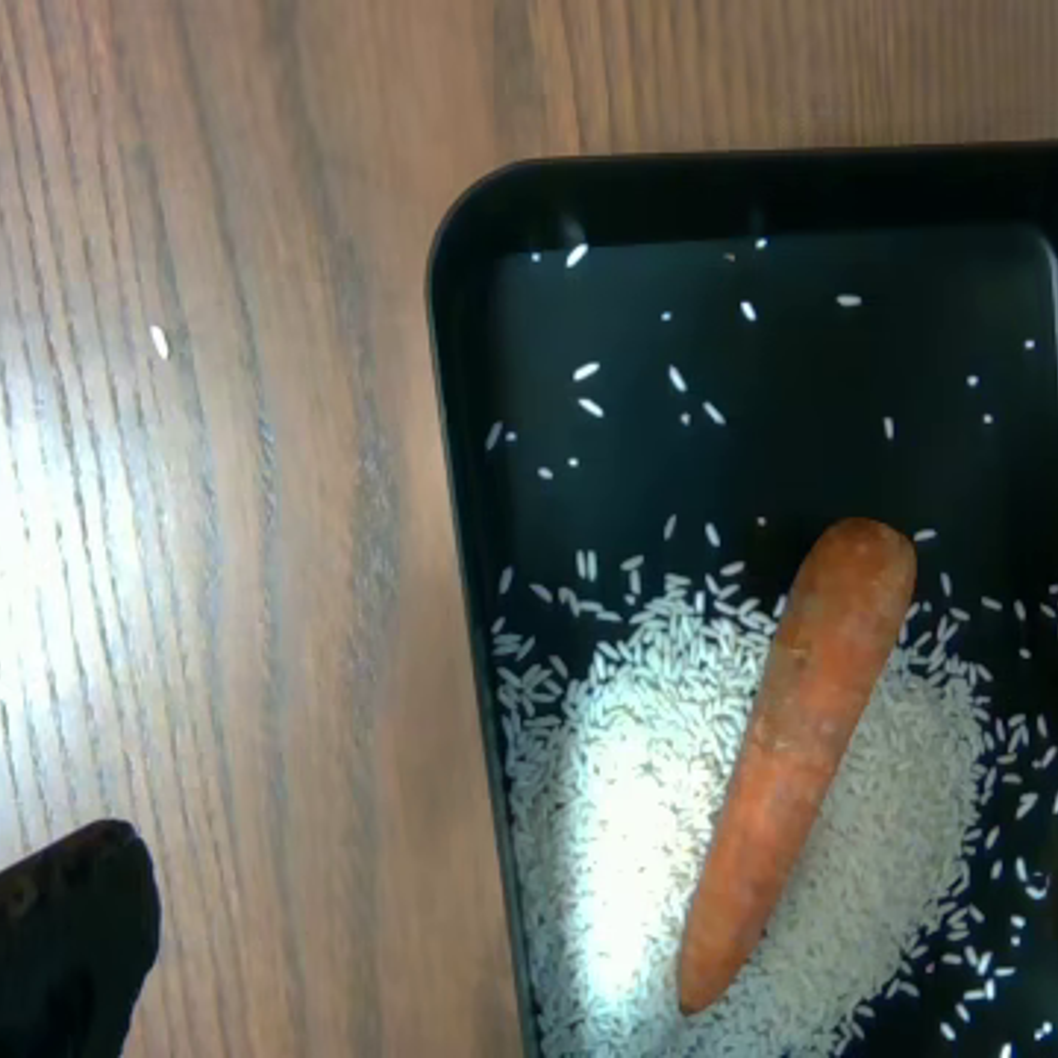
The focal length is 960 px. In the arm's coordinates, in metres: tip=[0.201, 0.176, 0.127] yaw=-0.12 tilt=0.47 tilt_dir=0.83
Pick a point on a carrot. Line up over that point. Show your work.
Carrot: at (844, 612)
Going straight down, the gripper lands at: (427, 626)
Error right in the image ≈ 0.092 m
Error up in the image ≈ 0.005 m
Image right, in the arm's axes = (cos(yaw), sin(yaw)) = (cos(-0.12), sin(-0.12)) = (0.993, -0.120)
Image up, in the arm's axes = (-sin(yaw), cos(yaw)) = (0.120, 0.993)
Move = error right × image right + error up × image up = 0.092 × (0.993, -0.120) + 0.005 × (0.120, 0.993) = (0.092, -0.006) m
Goal = tip + move = (0.201, 0.176) + (0.092, -0.006) = (0.293, 0.170) m
Distance to move = √(0.092² + (-0.006)²) = 0.092 m
Already lined up (within 0.02 m)? 0.092 ≥ 0.02, so no
